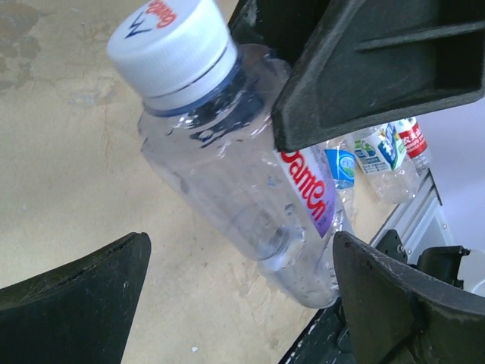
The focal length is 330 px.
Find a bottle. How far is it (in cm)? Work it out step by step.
Pixel: (386, 164)
Opposite edges: (365, 174), (406, 154)
Size in pixels = sqrt((406 - 365)**2 + (174 - 154)**2) = 46 px
Actual size ~ 6.8 cm
Depth = focal length * actual size / size in pixels = 330 * 6.8 / 46 = 48.8 cm
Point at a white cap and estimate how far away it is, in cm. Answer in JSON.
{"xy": [172, 51], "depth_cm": 7.8}
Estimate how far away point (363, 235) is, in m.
0.526
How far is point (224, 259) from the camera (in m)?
0.361
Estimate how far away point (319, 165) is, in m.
0.115
